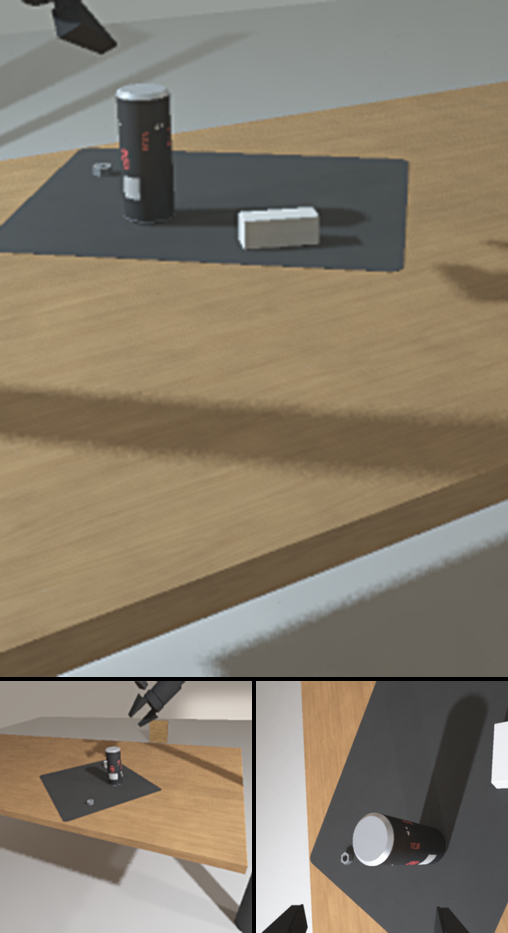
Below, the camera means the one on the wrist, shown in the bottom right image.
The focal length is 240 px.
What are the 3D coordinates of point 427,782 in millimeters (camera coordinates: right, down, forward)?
(70, -38, 358)

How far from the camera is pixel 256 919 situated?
5.749 feet

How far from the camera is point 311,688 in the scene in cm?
62.5

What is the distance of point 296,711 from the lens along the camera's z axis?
196.3cm

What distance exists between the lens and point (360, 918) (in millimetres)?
389

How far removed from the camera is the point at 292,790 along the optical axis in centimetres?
177.7

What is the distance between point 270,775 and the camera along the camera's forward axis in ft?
6.66

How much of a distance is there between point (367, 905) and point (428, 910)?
11.1 centimetres

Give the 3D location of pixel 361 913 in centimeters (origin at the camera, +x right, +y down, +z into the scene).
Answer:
(-3.4, 17.6, 39.0)

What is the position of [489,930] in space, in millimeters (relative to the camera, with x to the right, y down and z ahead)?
(125, 144, 272)

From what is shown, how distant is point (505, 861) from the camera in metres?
0.28

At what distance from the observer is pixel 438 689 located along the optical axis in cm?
37.7

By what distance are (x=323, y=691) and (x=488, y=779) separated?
0.47 metres

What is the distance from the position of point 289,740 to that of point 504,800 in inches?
77.05

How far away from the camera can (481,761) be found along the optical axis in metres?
0.31
